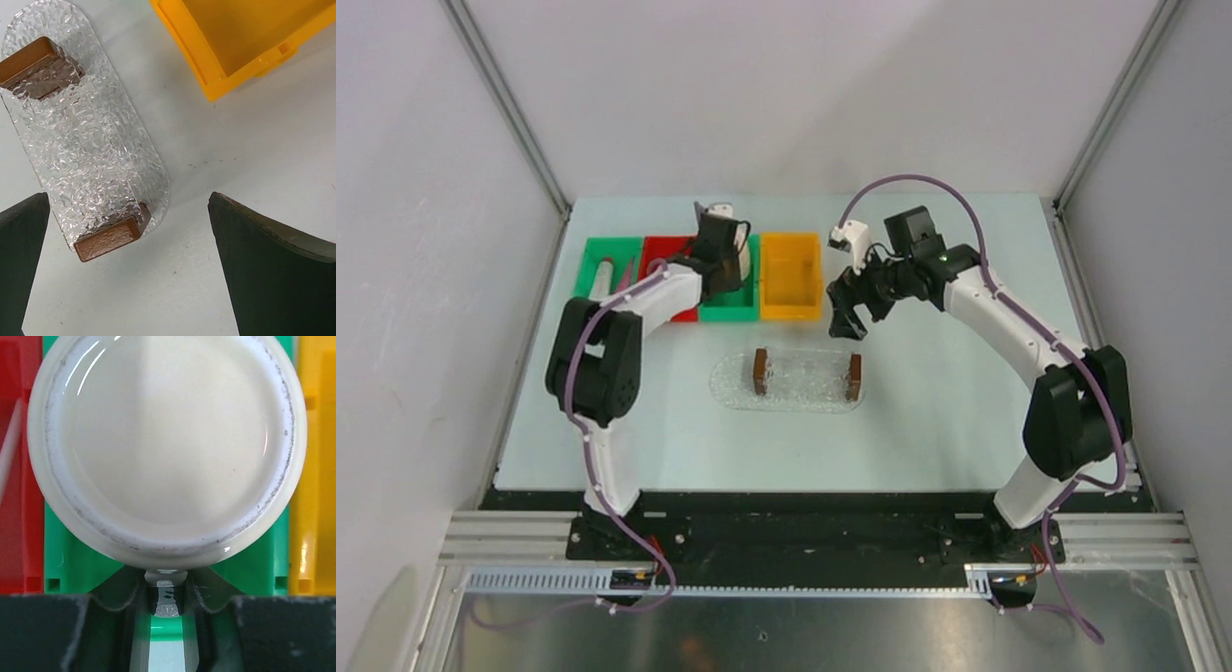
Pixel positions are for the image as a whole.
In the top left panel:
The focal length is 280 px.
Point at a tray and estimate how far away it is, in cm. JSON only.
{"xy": [86, 154], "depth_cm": 31.9}
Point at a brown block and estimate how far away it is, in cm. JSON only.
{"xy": [36, 65], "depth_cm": 24.2}
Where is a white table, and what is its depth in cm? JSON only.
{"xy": [270, 151], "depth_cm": 28.1}
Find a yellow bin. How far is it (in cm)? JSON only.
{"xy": [188, 51], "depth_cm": 25.6}
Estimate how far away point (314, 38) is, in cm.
26.8
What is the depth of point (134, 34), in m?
0.304
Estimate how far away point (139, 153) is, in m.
0.307
